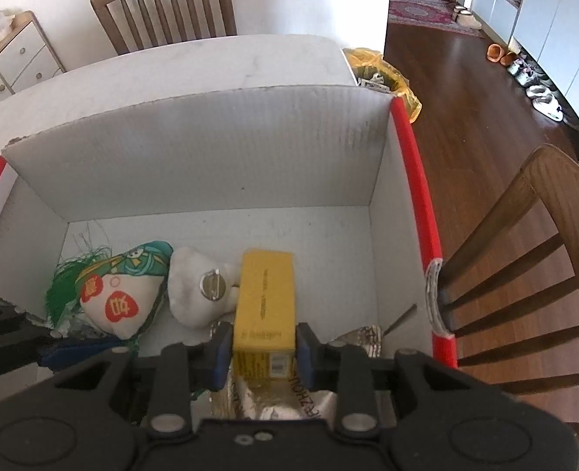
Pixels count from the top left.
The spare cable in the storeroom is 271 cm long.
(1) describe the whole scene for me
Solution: A black gripper is over a white bin with red edges, with a small yellow carton between its fingers. Other items lie in the bin, including a colourful stuffed-looking piece, a pale rounded one and a crinkly packet. Behind it are a white table, wooden chairs and a dark wood floor with shoes on it.
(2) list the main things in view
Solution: white bin, small boxed item, plush-looking items, crinkly packet, table, wooden chairs, shoes, gripper
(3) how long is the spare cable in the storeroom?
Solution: The spare cable is 271 cm long.
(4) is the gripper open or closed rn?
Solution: partly open, fingers around a carton
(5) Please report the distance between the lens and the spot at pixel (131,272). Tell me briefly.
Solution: Estimated at 18.9cm.
